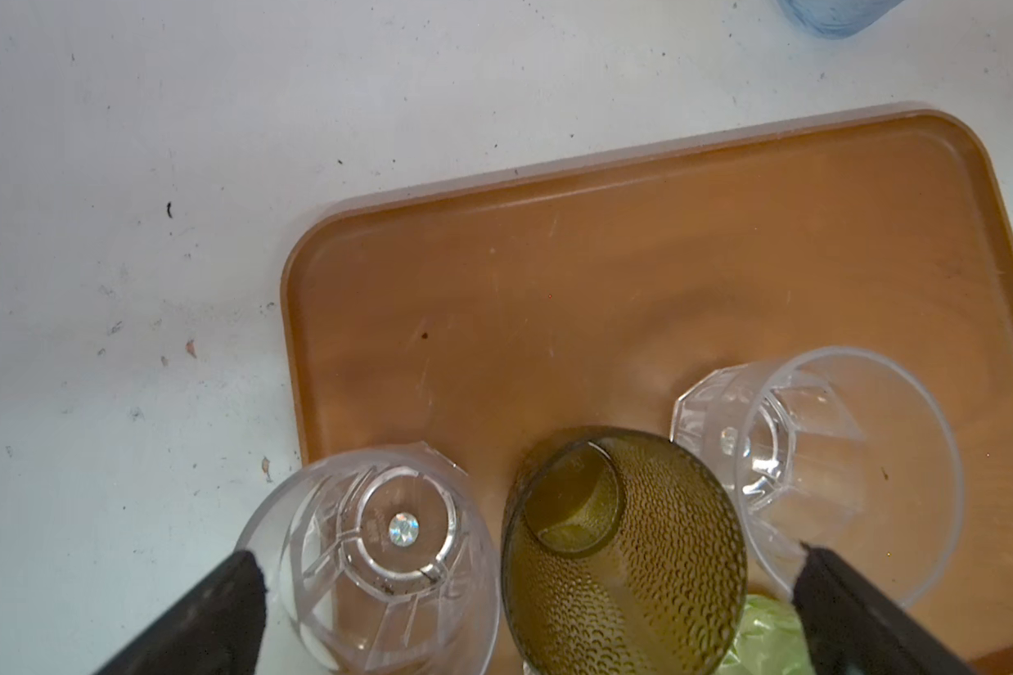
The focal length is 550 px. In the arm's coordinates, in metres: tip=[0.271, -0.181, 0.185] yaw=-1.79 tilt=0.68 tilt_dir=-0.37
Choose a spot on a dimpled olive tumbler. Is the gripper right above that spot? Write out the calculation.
Dimpled olive tumbler: at (626, 563)
Spot straight below the gripper: (482, 467)
Offset right in the picture ≈ 0.060 m
Offset up in the picture ≈ -0.036 m
Picture right, in the arm's axes = (cos(yaw), sin(yaw)) = (cos(-1.79), sin(-1.79)) = (-0.217, -0.976)
Picture up, in the arm's axes = (-sin(yaw), cos(yaw)) = (0.976, -0.217)
Move = offset right × picture right + offset up × picture up = 0.060 × (-0.217, -0.976) + (-0.036) × (0.976, -0.217) = (-0.048, -0.051) m
Goal = tip + move = (0.271, -0.181) + (-0.048, -0.051) = (0.223, -0.232) m
Distance to move = √((-0.048)² + (-0.051)²) = 0.070 m
Lined up (within 0.02 m)? 0.070 ≥ 0.02, so no
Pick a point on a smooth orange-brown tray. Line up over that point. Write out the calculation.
Smooth orange-brown tray: at (495, 314)
Spot straight below the gripper: (482, 467)
Offset right in the picture ≈ 0.005 m
Offset up in the picture ≈ 0.068 m
Picture right, in the arm's axes = (cos(yaw), sin(yaw)) = (cos(-1.79), sin(-1.79)) = (-0.217, -0.976)
Picture up, in the arm's axes = (-sin(yaw), cos(yaw)) = (0.976, -0.217)
Move = offset right × picture right + offset up × picture up = 0.005 × (-0.217, -0.976) + 0.068 × (0.976, -0.217) = (0.065, -0.020) m
Goal = tip + move = (0.271, -0.181) + (0.065, -0.020) = (0.336, -0.201) m
Distance to move = √(0.065² + (-0.020)²) = 0.068 m
Lined up before moving (within 0.02 m)? 0.068 ≥ 0.02, so no
